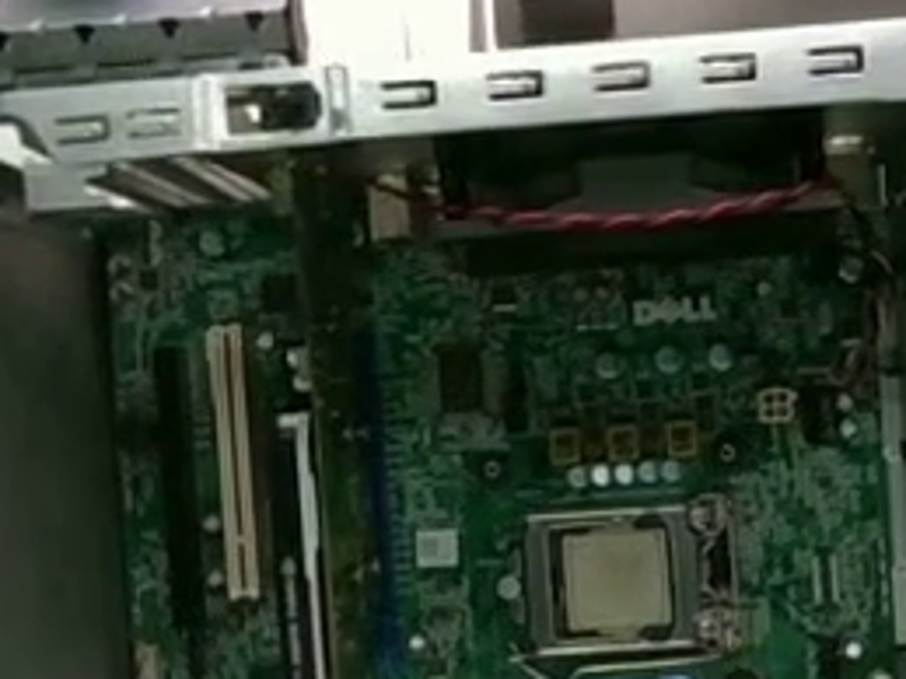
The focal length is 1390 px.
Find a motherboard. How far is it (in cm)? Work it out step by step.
Location: (449, 477)
Opposite edges: (130, 608), (891, 553)
Apparent size = √((891 - 130)² + (608 - 553)²) = 763 px
Physical size ≈ 24.2 cm
Depth = focal length · physical size / apparent size = 1390 · 24.2 / 763 = 44.1 cm
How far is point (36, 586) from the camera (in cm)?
35.7
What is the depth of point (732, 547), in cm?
43.5
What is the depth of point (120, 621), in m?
0.433
